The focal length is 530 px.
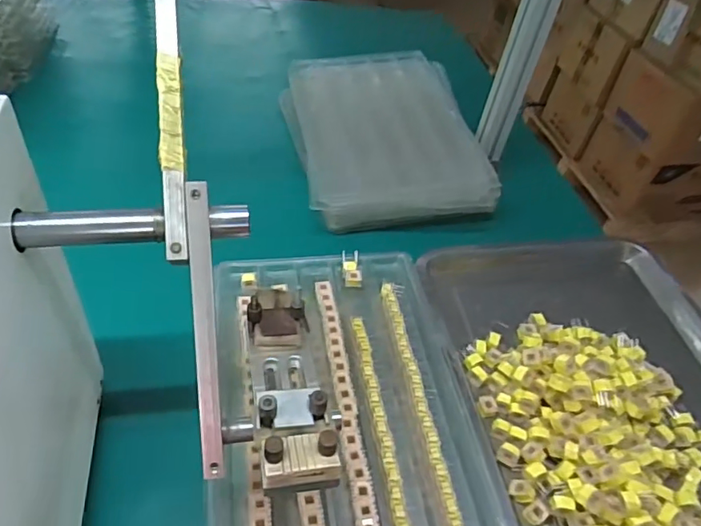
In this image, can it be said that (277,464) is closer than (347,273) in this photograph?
Yes

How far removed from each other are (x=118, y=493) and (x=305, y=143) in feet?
1.500

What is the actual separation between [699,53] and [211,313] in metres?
1.418

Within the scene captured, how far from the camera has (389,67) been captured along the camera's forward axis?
0.770m

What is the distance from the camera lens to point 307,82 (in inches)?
30.25

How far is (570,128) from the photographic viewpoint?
1803 millimetres

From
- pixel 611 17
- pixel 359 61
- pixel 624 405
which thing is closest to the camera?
pixel 624 405

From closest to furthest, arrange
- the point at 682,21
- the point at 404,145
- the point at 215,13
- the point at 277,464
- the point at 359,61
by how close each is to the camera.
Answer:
1. the point at 277,464
2. the point at 404,145
3. the point at 359,61
4. the point at 215,13
5. the point at 682,21

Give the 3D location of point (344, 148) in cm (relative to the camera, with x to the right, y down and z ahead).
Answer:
(-0.9, -13.9, 64.4)

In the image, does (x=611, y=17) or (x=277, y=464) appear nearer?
(x=277, y=464)

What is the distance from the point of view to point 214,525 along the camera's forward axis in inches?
14.68

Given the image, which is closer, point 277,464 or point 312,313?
point 277,464

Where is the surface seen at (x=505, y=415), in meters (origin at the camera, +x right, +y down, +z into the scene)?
(0.141, 0.140, 0.498)

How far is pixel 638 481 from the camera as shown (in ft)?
1.373

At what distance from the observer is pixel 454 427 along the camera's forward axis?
1.476 ft

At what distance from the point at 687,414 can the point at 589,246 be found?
207 millimetres

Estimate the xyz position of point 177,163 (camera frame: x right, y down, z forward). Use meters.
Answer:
(-0.099, -0.057, 0.294)

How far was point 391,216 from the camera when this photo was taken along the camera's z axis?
0.635 metres

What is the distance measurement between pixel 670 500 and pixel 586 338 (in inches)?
5.84

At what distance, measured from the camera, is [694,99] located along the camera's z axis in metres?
1.317

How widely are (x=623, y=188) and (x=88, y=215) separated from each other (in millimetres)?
1630

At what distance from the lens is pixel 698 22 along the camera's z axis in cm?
132.5

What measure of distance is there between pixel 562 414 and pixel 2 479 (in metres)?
0.417
